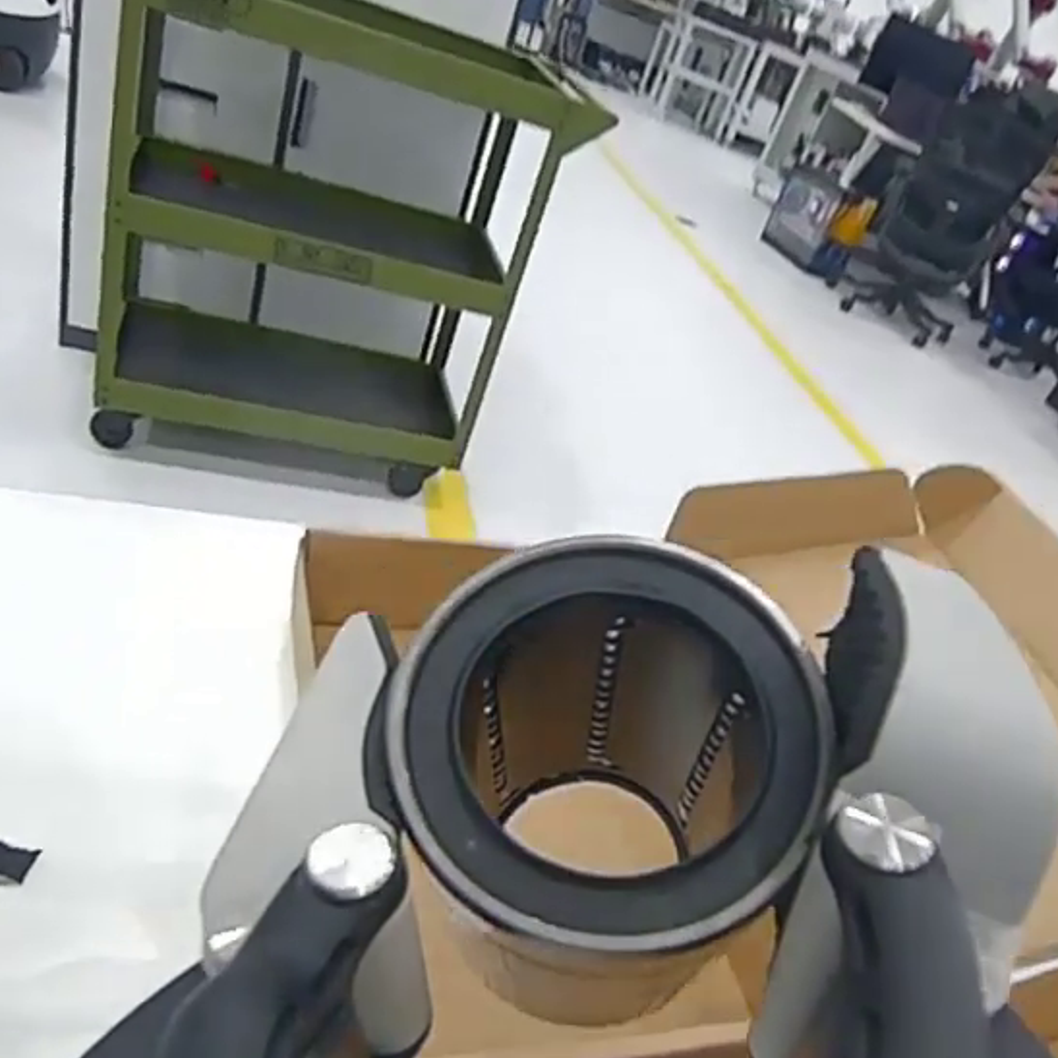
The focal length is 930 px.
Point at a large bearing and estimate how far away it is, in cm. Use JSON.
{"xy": [646, 672], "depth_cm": 11.8}
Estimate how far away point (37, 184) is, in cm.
233.0
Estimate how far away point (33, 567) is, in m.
0.54
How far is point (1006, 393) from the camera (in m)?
3.61
